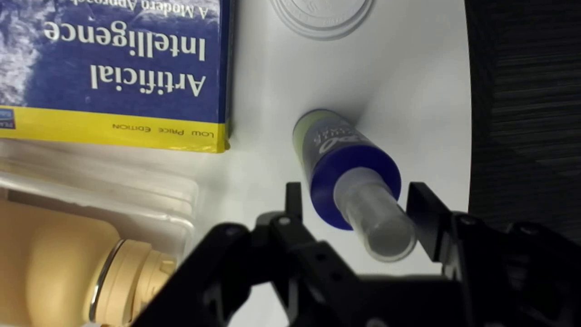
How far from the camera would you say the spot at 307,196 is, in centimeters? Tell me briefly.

It's 32.4 cm away.

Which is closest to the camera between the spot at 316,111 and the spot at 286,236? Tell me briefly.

Closer: the spot at 286,236

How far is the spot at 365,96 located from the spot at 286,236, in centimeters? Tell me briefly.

roughly 21.6 cm

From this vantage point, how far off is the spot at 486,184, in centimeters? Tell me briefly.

The depth is 121.2 cm.

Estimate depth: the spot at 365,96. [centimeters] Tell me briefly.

Somewhere near 30.0 cm.

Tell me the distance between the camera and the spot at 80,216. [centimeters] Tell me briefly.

Depth: 28.6 cm.

